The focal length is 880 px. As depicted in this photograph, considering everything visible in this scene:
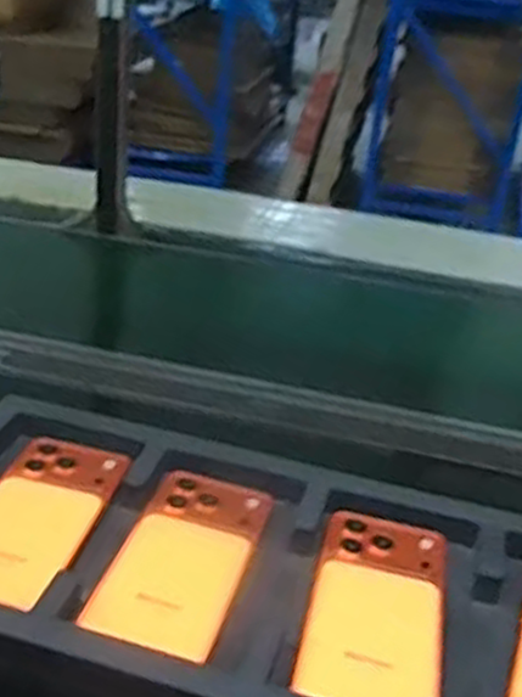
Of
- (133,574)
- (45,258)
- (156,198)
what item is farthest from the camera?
(156,198)

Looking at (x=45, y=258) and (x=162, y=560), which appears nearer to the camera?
(x=162, y=560)

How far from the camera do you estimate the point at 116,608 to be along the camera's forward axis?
1.567 feet

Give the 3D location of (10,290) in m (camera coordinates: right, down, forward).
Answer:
(-0.479, -0.112, 1.657)

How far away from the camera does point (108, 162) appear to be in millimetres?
1500

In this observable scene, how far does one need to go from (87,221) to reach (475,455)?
0.842m

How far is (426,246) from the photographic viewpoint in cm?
186.9

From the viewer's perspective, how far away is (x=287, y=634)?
0.480 metres

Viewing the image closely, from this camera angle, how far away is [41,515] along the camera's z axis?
1.785 feet

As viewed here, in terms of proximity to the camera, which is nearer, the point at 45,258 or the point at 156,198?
the point at 45,258

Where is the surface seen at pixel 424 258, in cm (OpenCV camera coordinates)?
(33.7, -18.5, 186.0)

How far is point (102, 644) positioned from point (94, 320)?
1.249 m

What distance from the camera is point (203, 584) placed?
0.508 meters

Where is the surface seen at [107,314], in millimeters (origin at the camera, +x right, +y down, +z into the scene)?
(-297, -66, 1691)

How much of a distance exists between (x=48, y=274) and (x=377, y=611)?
127.7 cm

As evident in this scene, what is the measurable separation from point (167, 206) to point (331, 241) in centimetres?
45.8

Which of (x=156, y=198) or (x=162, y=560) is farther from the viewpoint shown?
(x=156, y=198)

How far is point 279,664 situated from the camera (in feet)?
1.507

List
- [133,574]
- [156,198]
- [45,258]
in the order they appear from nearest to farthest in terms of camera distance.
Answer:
[133,574] < [45,258] < [156,198]

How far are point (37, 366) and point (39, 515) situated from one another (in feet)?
1.889

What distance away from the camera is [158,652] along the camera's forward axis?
45.6cm

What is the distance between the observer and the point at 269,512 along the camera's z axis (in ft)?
1.872

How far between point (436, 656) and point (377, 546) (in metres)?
0.090
